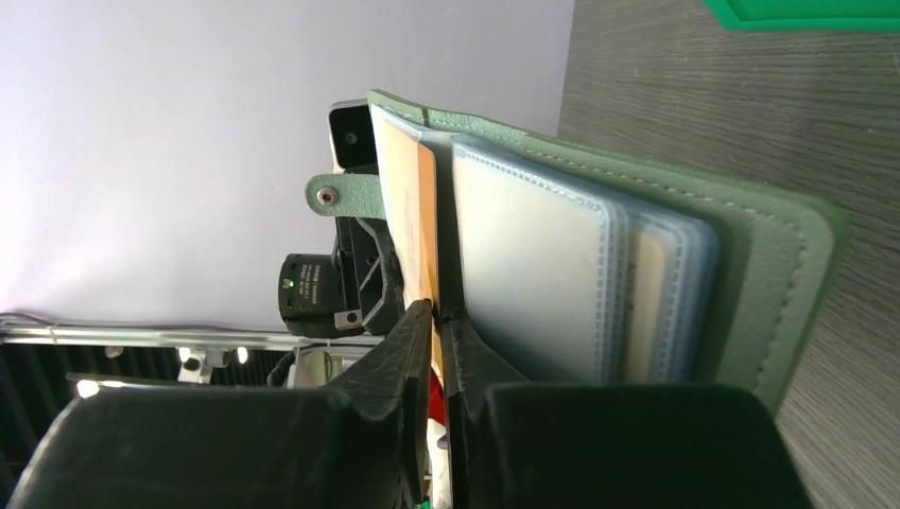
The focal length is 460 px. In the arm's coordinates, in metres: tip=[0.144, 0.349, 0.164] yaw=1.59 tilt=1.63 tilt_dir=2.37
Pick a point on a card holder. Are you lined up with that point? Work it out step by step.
Card holder: pixel (782, 232)
Going straight down, the gripper lands at: (897, 349)
Error right in the image: about 0.032 m, after correcting for the viewing angle (in raw pixels, the point is left of the landing spot)
Error up in the image: about -0.090 m, after correcting for the viewing angle (in raw pixels, the point is above the landing spot)
Image right, in the arm's axes = (cos(yaw), sin(yaw)) = (cos(1.59), sin(1.59)) = (-0.019, 1.000)
Image up, in the arm's axes = (-sin(yaw), cos(yaw)) = (-1.000, -0.019)
Move = error right * image right + error up * image up = 0.032 * (-0.019, 1.000) + (-0.090) * (-1.000, -0.019) = (0.089, 0.034) m
Goal = tip + move = (0.144, 0.349) + (0.089, 0.034) = (0.233, 0.383) m
Distance to move = sqrt(0.089^2 + 0.034^2) = 0.095 m
Lined up (within 0.02 m)? 0.095 >= 0.02, so no
